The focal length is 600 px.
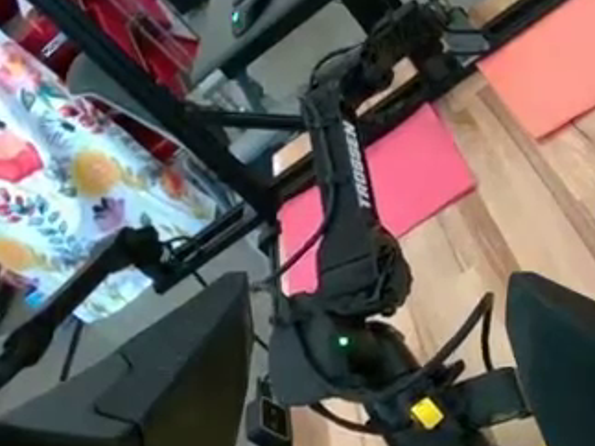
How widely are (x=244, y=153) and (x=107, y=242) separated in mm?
389

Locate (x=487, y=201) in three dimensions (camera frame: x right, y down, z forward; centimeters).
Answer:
(23.1, -2.6, 71.7)

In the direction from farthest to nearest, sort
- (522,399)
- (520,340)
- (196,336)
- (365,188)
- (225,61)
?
(225,61)
(365,188)
(522,399)
(520,340)
(196,336)

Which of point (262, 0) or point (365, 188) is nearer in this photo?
point (365, 188)

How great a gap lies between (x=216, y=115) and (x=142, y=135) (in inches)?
75.78

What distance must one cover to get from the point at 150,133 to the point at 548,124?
2.288m

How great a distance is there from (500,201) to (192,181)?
2.321 meters

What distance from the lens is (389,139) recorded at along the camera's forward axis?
0.947 m

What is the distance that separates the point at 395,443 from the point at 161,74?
2.609m

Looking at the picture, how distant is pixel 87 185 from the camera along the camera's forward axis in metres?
2.691

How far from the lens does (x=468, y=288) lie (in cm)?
65.8

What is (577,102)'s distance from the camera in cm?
71.4

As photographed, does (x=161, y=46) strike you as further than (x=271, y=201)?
Yes

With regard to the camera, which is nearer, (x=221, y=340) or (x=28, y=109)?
(x=221, y=340)

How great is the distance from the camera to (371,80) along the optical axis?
602 millimetres

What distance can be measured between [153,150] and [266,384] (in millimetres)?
2203

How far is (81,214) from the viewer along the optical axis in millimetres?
2752

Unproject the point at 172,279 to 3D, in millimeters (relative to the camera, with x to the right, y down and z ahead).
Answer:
(-227, 102, 1125)

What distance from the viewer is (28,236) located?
2767mm

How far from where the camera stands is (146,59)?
2.760m

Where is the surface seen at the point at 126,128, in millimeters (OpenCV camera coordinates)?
(-753, -422, 2697)

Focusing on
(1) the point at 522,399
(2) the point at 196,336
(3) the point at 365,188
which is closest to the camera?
(2) the point at 196,336

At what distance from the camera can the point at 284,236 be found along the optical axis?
38.60 inches
